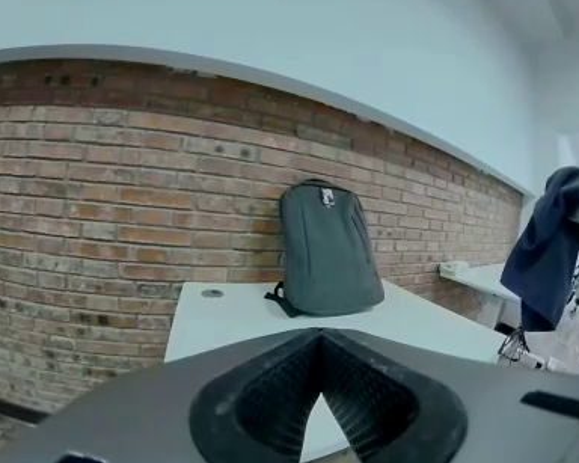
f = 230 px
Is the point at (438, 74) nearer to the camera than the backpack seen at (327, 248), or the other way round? the backpack seen at (327, 248)
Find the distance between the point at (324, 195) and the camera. around 75.3 centimetres
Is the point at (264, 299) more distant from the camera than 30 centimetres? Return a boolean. true
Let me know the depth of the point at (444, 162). around 104.9 centimetres
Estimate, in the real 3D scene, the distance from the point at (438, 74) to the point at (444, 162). around 47.1 centimetres
